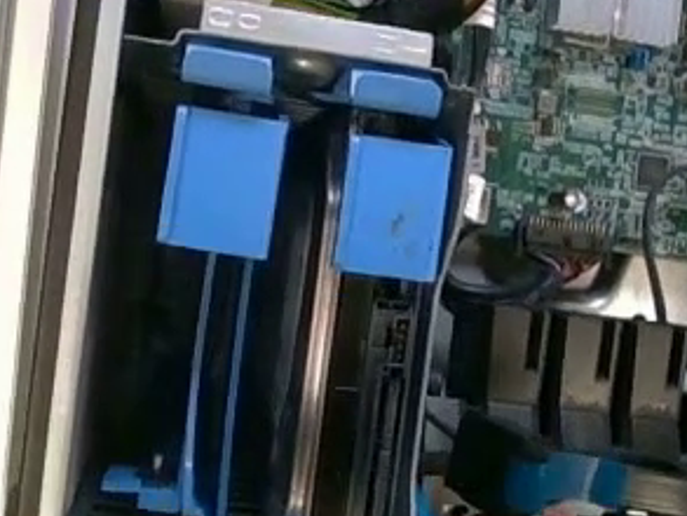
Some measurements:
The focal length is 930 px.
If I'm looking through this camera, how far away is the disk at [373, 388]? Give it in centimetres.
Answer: 18.7
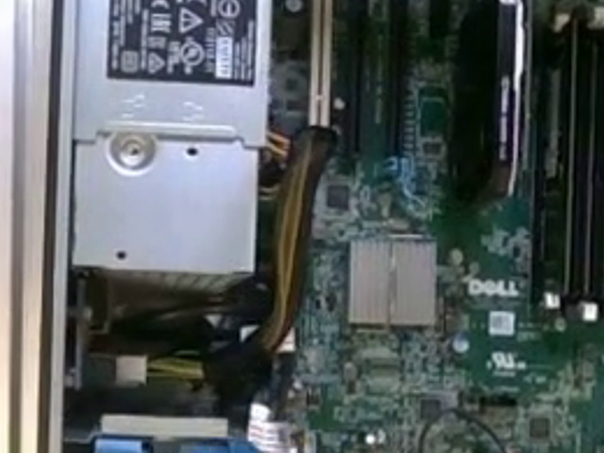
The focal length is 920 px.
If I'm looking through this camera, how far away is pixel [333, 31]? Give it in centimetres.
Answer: 48.4
